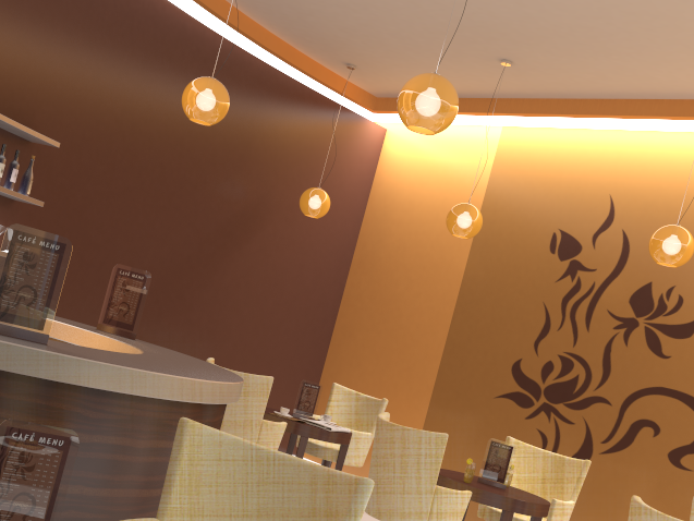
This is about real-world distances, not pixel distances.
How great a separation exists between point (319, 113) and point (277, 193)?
97 cm

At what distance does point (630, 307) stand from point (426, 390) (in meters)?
2.20

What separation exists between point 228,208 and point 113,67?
6.34 feet

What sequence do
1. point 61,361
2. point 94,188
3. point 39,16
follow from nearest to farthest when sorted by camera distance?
point 61,361
point 39,16
point 94,188

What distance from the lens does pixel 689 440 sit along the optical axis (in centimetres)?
769

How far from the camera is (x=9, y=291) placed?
353 centimetres

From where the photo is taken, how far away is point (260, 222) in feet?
31.4

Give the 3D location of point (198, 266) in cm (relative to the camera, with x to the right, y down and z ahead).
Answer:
(-139, 6, 901)

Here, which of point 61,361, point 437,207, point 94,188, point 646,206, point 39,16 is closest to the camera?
point 61,361

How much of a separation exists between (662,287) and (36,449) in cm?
676

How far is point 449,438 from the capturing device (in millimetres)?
9184

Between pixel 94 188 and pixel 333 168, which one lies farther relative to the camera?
pixel 333 168

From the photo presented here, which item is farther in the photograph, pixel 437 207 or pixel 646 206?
pixel 437 207

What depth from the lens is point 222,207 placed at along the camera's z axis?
915cm

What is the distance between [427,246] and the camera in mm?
9942

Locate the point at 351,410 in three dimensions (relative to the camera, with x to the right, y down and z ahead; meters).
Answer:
(0.04, 1.45, 9.27)

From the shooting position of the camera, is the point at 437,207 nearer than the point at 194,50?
No

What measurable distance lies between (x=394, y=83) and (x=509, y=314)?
253 cm

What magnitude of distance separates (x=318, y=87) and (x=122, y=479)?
22.5 feet

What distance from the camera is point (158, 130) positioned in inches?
328

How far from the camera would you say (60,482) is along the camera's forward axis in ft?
7.68

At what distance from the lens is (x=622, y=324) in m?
8.32

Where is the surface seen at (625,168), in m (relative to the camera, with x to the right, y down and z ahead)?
(2.44, -0.80, 8.67)
